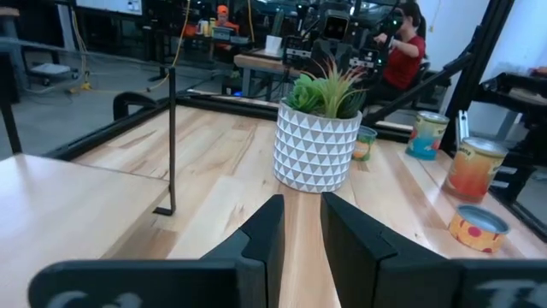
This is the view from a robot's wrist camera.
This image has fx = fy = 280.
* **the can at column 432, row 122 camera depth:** 23.9 inches.
